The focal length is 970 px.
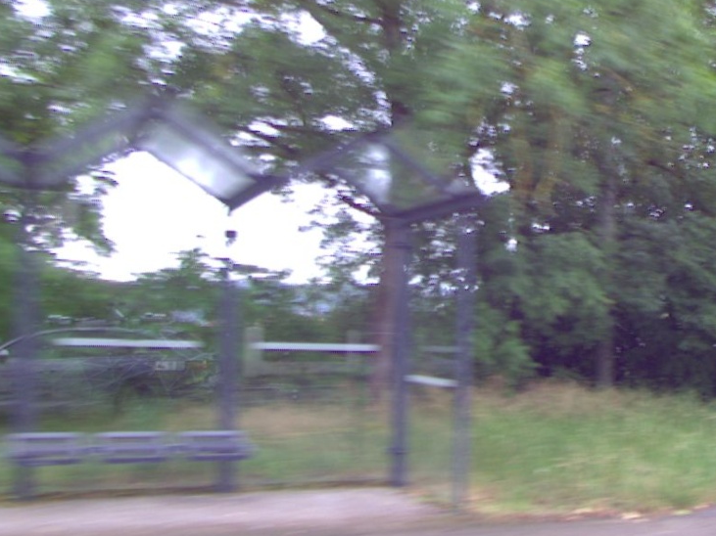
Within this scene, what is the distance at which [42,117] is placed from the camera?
11.3 m

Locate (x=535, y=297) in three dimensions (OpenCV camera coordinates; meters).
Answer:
(2.51, 0.40, 13.51)

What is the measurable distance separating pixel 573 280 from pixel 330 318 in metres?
3.54

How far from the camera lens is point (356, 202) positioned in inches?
507

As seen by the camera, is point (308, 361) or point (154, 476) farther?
point (308, 361)

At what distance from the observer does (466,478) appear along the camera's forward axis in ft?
26.3

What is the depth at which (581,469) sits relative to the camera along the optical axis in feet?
25.2

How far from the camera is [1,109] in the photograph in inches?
433

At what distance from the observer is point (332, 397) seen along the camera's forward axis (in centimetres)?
1244

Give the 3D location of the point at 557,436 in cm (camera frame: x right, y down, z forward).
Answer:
(199, 161, 941)

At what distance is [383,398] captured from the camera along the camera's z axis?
41.7ft

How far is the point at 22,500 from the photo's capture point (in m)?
7.46

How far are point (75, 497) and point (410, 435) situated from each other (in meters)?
3.29

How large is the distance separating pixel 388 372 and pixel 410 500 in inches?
209

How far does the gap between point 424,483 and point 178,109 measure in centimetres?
364

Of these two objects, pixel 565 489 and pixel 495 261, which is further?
pixel 495 261

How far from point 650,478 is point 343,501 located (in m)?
2.43

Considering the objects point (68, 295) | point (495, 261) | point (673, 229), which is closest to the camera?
point (68, 295)

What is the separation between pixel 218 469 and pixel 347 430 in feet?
9.47

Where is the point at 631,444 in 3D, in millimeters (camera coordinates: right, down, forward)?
(2371, 1464, 8123)

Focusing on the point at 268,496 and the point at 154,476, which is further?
the point at 154,476

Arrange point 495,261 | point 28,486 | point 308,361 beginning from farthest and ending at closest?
point 495,261, point 308,361, point 28,486

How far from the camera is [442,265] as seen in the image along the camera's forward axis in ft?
64.0
